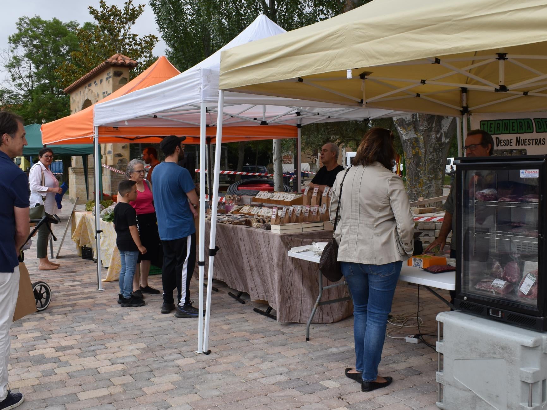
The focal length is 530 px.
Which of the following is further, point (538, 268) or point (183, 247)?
point (183, 247)

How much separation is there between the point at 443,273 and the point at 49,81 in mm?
44188

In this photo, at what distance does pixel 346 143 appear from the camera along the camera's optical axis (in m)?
27.0

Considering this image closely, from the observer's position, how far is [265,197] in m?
6.68

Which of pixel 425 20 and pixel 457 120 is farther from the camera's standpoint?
pixel 457 120

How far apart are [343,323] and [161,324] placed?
1799mm

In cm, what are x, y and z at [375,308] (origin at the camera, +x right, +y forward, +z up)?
(67, 348, -68)

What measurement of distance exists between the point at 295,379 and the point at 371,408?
2.20 feet

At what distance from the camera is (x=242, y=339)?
15.8 feet

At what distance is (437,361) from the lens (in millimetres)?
4183

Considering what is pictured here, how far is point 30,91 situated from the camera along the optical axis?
4274cm

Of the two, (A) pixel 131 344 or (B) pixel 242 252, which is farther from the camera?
(B) pixel 242 252

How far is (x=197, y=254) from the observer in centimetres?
684

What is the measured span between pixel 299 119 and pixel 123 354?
4399 mm

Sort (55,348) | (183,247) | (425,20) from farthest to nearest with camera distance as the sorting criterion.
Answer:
(183,247), (55,348), (425,20)

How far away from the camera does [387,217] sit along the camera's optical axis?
3.37 meters

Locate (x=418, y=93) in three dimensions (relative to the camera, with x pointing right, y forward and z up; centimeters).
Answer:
(146, 534, 112)

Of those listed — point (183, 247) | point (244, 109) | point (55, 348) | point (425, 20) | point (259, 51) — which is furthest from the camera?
point (244, 109)

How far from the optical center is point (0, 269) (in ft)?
10.8

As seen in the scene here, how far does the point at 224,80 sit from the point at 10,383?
2737 mm

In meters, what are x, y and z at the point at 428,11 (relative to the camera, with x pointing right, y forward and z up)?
(0.83, 2.82, 1.03)

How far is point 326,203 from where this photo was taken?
5850mm

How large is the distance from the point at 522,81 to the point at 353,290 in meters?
2.88
